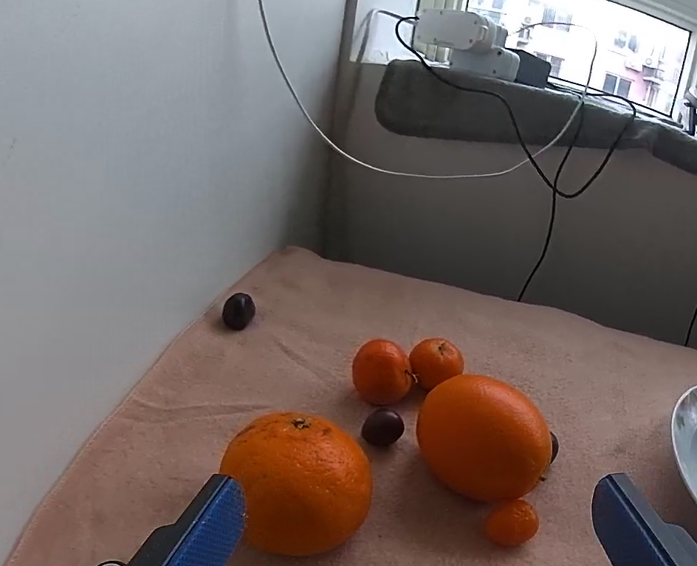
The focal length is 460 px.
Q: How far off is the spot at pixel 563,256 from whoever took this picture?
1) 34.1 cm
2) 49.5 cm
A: 2
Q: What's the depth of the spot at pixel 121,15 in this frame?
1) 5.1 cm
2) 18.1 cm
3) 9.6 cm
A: 2
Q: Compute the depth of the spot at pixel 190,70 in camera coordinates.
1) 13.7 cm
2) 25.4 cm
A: 2
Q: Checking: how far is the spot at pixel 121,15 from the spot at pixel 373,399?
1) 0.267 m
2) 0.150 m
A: 1
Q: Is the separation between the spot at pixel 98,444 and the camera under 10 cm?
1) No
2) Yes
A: 1
